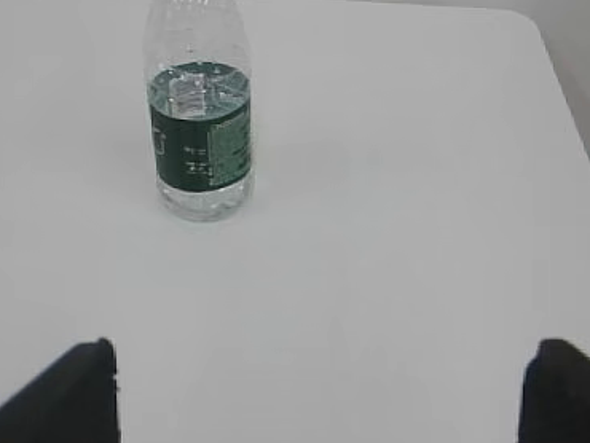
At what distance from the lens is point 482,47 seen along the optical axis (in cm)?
66.6

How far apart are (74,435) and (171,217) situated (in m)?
0.40

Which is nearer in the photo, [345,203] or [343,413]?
[343,413]

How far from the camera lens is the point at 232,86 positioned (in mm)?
451

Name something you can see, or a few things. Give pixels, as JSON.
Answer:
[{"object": "Nongfu Spring water bottle", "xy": [195, 74]}]

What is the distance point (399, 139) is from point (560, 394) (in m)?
0.47

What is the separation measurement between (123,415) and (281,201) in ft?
0.59

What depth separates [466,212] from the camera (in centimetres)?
51.8

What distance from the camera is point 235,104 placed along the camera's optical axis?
0.46 metres

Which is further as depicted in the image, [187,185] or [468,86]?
[468,86]

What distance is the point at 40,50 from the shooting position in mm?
629

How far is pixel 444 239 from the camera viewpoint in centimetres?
49.9

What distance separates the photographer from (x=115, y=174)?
530mm

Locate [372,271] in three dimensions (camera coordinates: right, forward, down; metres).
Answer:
(0.047, 0.477, 0.031)

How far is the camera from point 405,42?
0.67 metres

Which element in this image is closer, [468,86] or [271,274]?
[271,274]

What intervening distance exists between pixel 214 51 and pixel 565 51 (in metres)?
0.42

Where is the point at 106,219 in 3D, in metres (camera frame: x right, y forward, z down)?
(-0.119, 0.501, -0.002)
